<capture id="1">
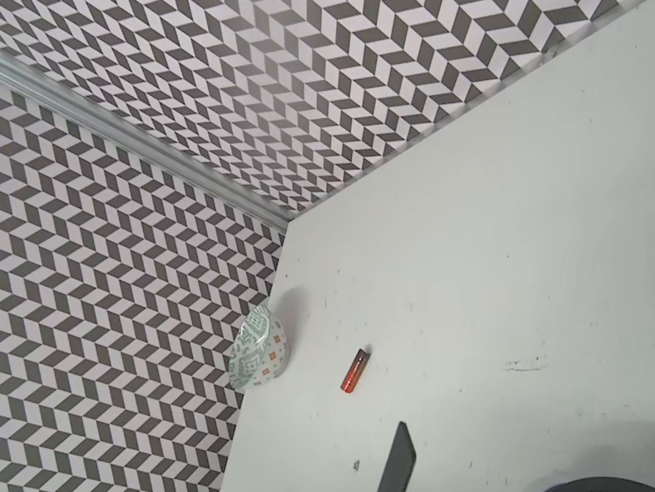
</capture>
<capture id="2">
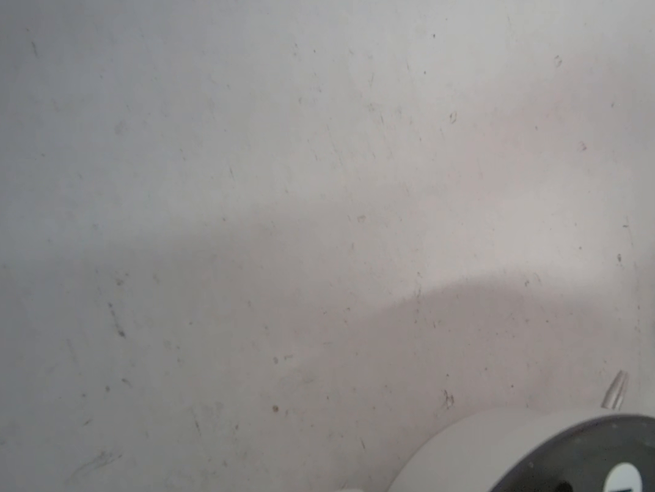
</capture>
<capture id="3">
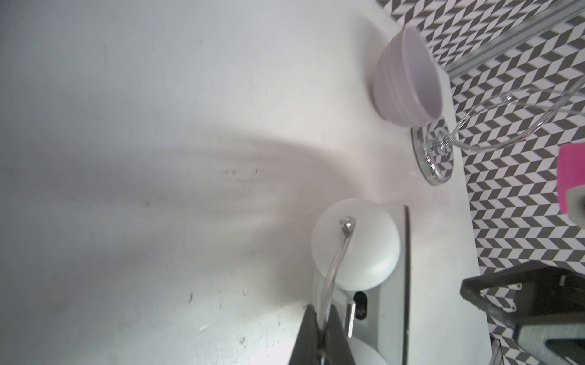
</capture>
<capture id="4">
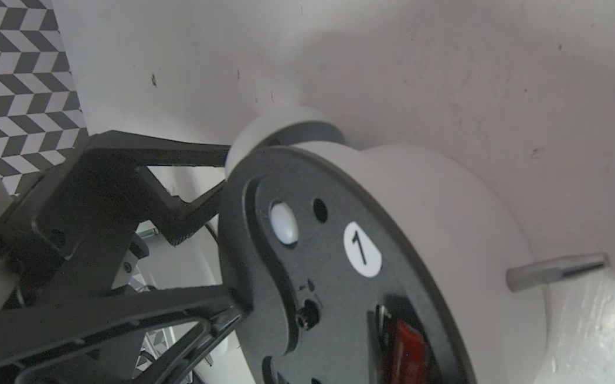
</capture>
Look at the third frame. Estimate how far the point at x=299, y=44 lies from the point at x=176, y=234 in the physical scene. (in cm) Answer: 22.3 cm
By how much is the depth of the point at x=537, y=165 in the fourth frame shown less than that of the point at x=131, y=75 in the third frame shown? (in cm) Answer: 2.4 cm
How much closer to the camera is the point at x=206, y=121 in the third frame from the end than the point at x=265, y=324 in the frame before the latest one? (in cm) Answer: 3.3 cm
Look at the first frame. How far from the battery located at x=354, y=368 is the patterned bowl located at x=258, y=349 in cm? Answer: 20.8 cm
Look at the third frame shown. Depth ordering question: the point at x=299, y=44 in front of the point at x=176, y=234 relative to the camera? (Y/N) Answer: N
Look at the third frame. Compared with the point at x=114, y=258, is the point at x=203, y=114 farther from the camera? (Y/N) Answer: Y
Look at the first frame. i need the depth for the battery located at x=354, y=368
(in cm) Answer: 50.2 cm
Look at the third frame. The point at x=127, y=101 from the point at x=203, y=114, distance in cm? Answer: 4.3 cm
